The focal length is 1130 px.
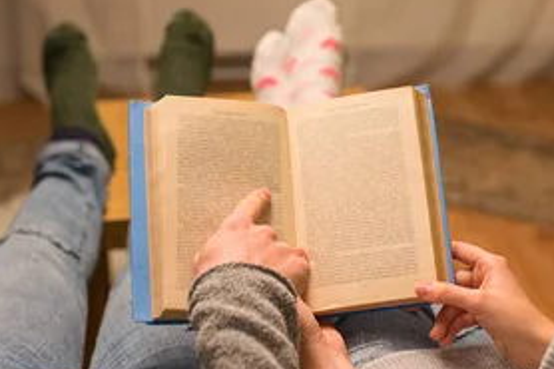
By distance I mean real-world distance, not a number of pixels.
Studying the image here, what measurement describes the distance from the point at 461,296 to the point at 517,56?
198cm

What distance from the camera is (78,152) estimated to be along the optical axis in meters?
1.50

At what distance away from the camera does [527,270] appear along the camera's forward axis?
2.00m

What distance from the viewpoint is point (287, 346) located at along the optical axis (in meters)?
0.90

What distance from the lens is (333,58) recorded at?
1.56 m

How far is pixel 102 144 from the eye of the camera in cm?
157

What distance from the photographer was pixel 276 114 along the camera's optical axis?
1.17 meters

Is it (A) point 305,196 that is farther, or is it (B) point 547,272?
(B) point 547,272

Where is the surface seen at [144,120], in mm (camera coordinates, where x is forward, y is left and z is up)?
(1115, 130, 63)

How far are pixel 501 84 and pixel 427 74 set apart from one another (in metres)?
0.20

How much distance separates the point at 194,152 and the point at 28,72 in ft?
5.89

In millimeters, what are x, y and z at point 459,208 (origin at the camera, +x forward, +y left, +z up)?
(2232, -359, -47)

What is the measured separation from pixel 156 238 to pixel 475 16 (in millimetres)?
1998

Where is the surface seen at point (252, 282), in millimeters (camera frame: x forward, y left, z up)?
(941, 20, -80)

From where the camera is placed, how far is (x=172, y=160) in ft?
3.57

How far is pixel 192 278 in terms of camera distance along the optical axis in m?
1.03

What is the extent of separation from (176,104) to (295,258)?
0.67 feet

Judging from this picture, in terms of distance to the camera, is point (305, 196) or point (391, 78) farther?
point (391, 78)

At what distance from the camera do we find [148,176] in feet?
3.56

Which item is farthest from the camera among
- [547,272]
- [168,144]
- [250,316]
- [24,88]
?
[24,88]

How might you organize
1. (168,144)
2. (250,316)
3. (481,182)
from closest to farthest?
1. (250,316)
2. (168,144)
3. (481,182)

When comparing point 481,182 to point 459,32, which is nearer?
point 481,182

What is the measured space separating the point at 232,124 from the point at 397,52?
1.82 m
